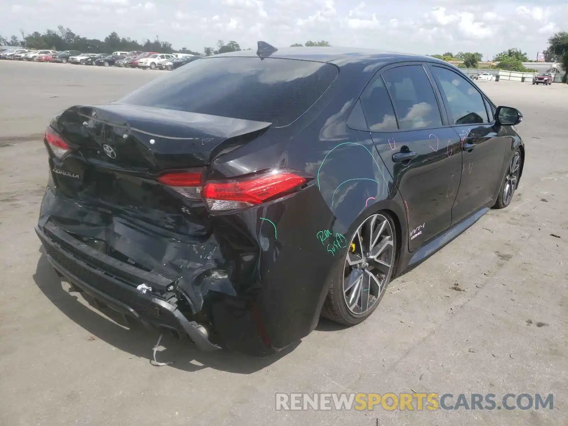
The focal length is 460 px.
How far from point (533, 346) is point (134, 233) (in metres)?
2.53

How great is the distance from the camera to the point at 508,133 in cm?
485

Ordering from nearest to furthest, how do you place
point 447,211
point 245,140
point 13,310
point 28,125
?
point 245,140
point 13,310
point 447,211
point 28,125

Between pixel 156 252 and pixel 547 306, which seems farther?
pixel 547 306

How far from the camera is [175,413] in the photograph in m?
2.23

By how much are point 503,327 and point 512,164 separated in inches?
112

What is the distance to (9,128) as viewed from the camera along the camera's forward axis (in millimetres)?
9406

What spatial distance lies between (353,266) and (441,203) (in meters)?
1.14

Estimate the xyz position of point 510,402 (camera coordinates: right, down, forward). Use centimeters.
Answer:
(120, 100, 244)

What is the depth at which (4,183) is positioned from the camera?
5.59 meters

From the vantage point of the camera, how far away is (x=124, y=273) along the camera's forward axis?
2307mm

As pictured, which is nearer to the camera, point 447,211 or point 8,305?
point 8,305

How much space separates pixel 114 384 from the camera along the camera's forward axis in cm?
240

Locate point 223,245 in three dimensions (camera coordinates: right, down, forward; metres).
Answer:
(-0.29, 0.15, 2.17)

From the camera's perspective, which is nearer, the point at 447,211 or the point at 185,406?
the point at 185,406

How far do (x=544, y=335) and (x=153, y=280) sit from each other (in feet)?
8.32

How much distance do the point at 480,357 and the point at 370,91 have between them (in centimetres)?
177

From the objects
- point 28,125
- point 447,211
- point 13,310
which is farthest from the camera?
point 28,125

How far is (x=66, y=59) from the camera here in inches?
2256

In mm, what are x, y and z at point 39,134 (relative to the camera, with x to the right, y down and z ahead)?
(-4738, -1531, 8922)

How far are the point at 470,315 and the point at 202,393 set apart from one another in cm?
196

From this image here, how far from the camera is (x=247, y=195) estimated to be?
2.12 m

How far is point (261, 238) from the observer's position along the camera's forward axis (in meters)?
2.15
